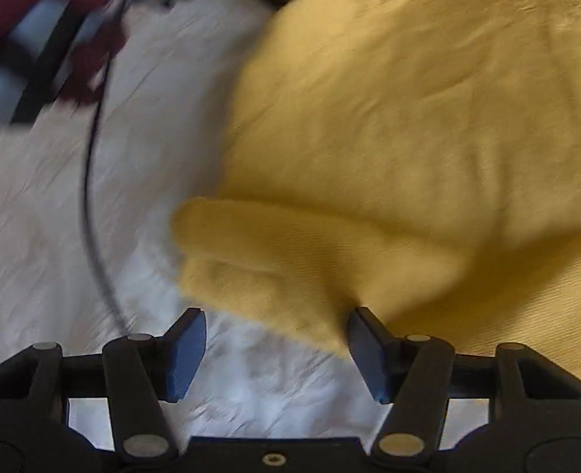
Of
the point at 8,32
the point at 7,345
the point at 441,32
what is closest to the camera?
the point at 8,32

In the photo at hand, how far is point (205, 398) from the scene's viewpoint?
0.201 metres

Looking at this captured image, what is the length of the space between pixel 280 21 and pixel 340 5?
0.119 feet

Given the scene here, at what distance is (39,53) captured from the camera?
16.8 centimetres

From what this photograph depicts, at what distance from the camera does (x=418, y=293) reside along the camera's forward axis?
167mm

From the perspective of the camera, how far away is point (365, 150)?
20.1 centimetres

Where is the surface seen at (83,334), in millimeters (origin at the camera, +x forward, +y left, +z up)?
(250, 132, -64)

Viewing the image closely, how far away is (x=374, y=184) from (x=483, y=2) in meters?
0.116

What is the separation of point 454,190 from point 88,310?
8.95 inches

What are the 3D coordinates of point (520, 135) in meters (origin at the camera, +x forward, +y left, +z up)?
(0.162, -0.099, 0.042)

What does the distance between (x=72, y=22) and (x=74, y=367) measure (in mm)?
172

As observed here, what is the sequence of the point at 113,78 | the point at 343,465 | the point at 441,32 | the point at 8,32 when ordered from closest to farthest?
the point at 343,465 → the point at 8,32 → the point at 441,32 → the point at 113,78

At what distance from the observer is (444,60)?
0.190m

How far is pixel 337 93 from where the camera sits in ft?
0.713

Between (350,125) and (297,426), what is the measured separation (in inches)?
5.64

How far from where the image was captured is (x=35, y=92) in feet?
0.585

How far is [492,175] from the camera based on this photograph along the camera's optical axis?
0.554ft

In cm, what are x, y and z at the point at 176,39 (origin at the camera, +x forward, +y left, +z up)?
(32.5, 9.4, 16.3)

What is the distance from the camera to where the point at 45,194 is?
12.86 inches

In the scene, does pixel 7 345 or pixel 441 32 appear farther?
pixel 7 345

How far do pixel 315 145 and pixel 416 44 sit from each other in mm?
76

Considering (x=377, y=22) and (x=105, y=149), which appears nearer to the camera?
(x=377, y=22)
